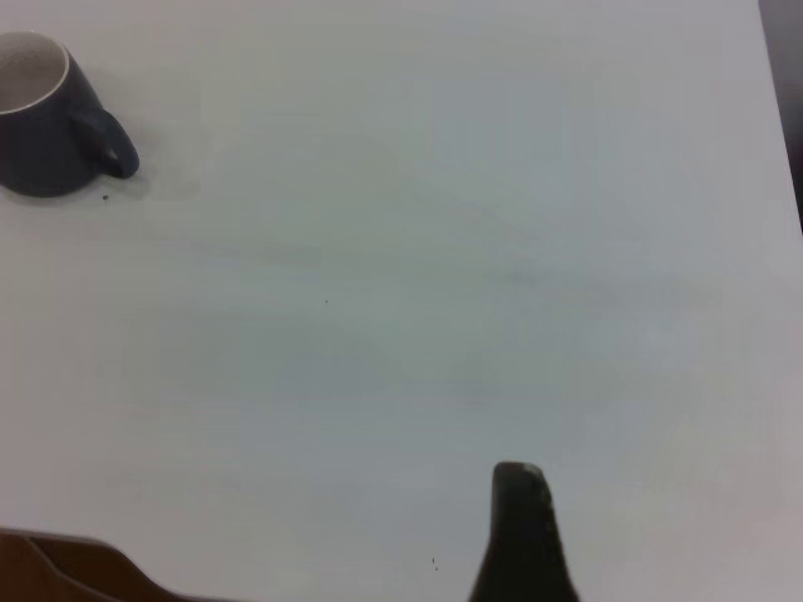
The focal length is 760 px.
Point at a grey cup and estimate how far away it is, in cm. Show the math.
Position in the image: (44, 119)
Edge pixels: (69, 53), (69, 193)
Apparent span = 193 − 53 = 140 px
Real span ≈ 10.1 cm
Distance from the camera = focal length × real span ÷ apparent span = 760 × 10.1 ÷ 140 = 54.8 cm
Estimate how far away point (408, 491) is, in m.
0.467
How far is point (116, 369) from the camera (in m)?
0.504
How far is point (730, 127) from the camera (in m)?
0.605
